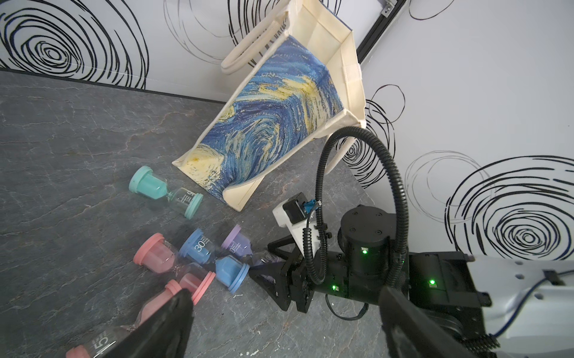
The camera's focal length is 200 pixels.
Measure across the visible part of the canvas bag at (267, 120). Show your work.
Actual span: about 43.1 cm
Opposite edges: (203, 187), (352, 33)
Apparent span = sqrt((352 - 203)^2 + (187 - 33)^2) = 214 px
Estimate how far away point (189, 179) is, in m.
0.390
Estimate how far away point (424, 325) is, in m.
0.068
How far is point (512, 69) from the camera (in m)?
0.462
